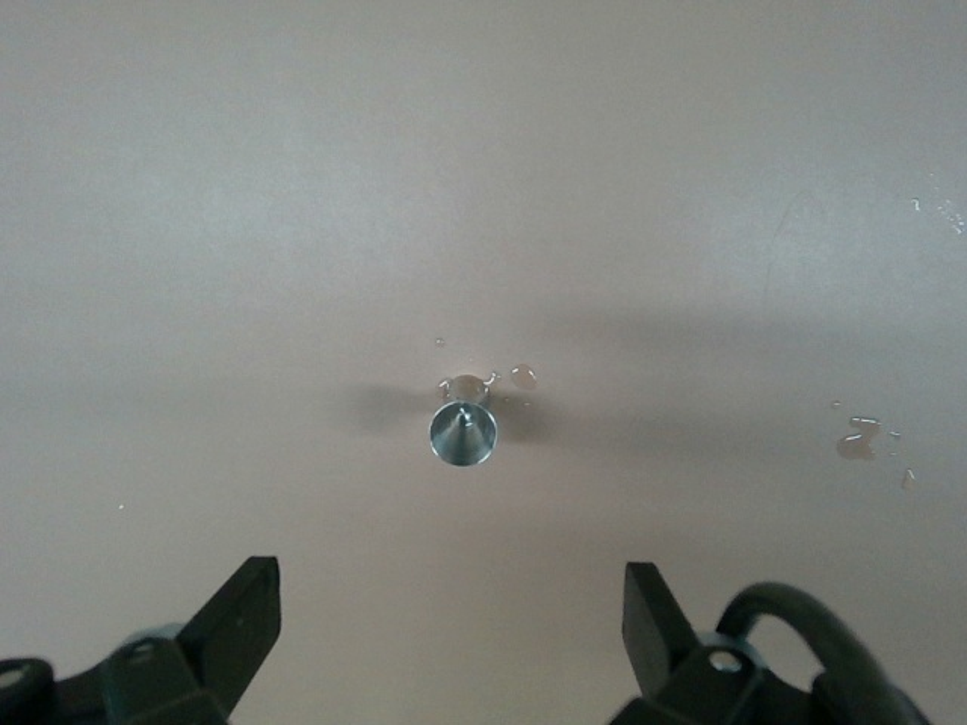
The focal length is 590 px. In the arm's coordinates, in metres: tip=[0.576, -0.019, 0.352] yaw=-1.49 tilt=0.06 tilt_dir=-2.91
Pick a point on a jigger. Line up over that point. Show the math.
Jigger: at (463, 432)
Where the gripper would land: (471, 404)
Gap right in the image ≈ -0.006 m
Gap up in the image ≈ -0.020 m
Image right, in the arm's axes = (cos(yaw), sin(yaw)) = (cos(-1.49), sin(-1.49)) = (0.081, -0.997)
Image up, in the arm's axes = (-sin(yaw), cos(yaw)) = (0.997, 0.081)
Move = gap right × image right + gap up × image up = -0.006 × (0.081, -0.997) + (-0.020) × (0.997, 0.081) = (-0.020, 0.004) m
Target = tip + move = (0.576, -0.019) + (-0.020, 0.004) = (0.556, -0.015) m
Distance to move = √((-0.020)² + 0.004²) = 0.02040 m
Lined up already (within 0.02 m)? 0.02040 ≥ 0.02, so no
